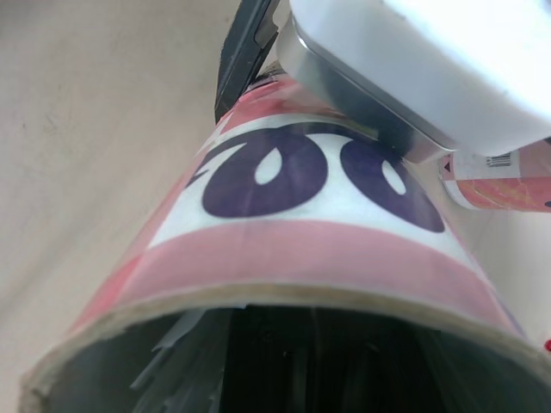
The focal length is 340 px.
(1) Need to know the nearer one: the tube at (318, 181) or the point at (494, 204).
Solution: When the tube at (318, 181) and the point at (494, 204) are compared by distance to the camera, the closer is the tube at (318, 181).
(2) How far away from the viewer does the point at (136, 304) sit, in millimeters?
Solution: From the viewpoint of this photo, the point at (136, 304) is 43 millimeters away.
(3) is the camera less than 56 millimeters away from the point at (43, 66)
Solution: No
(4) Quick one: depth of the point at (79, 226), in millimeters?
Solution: From where the picture was taken, the point at (79, 226) is about 148 millimeters away.
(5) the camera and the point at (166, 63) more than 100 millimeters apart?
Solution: Yes
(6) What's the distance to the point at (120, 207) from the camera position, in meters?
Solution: In camera coordinates, the point at (120, 207) has a depth of 0.154 meters.
